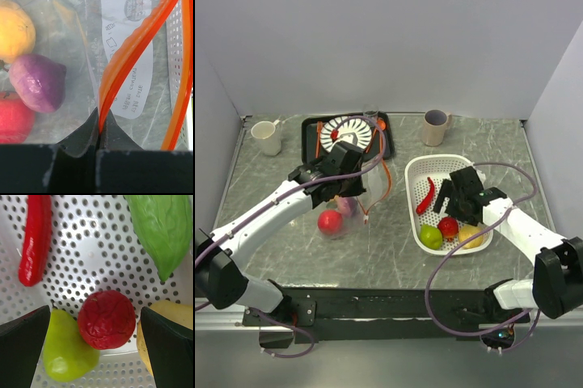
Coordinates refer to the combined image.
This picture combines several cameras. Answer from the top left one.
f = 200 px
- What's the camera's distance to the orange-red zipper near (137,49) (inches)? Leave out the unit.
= 4.4
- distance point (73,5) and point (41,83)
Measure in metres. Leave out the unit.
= 0.149
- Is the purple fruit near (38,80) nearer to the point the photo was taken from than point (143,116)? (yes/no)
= yes
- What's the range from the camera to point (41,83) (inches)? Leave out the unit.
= 8.8
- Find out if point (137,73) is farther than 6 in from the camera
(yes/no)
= yes
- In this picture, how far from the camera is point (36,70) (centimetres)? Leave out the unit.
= 22.5
